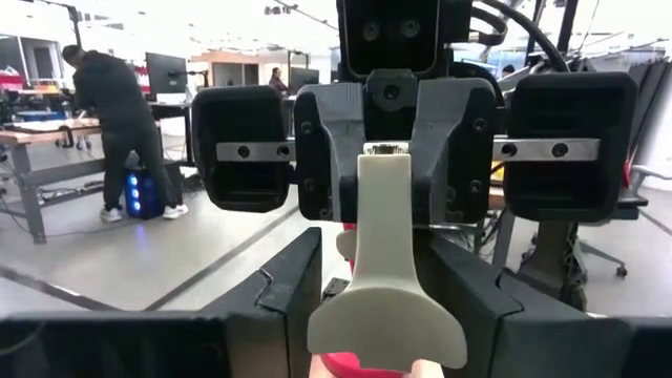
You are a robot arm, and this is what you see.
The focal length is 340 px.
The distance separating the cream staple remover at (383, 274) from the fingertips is 1.3 inches.
